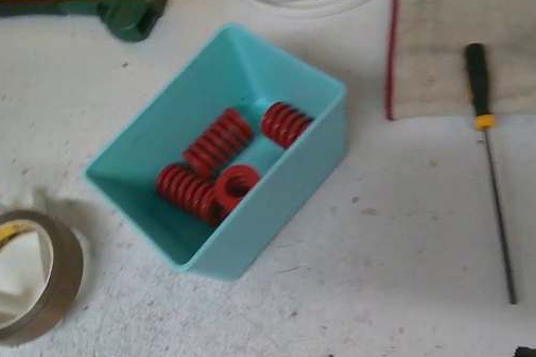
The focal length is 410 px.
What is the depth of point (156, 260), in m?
0.309
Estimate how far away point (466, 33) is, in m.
0.306
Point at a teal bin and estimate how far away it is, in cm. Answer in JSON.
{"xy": [240, 71], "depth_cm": 30.9}
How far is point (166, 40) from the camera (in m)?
0.387
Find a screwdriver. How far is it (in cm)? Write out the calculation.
Location: (473, 52)
Edge pixels: (473, 43), (511, 303)
Size in the image = sqrt((511 - 473)^2 + (303 - 43)^2) = 263 px
Actual size: about 17.5 cm
Distance from the camera = focal length * actual size / size in the image = 410 * 17.5 / 263 = 27.3 cm
